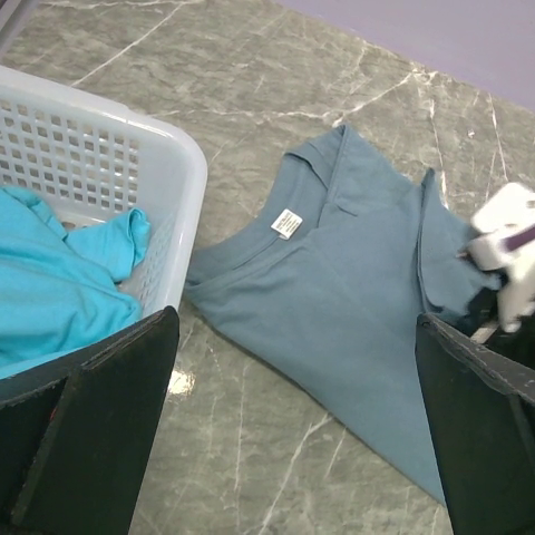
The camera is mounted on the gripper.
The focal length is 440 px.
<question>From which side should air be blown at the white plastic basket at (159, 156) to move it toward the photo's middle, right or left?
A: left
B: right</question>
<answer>A</answer>
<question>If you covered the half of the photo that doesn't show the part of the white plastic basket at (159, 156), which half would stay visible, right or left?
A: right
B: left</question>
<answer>B</answer>
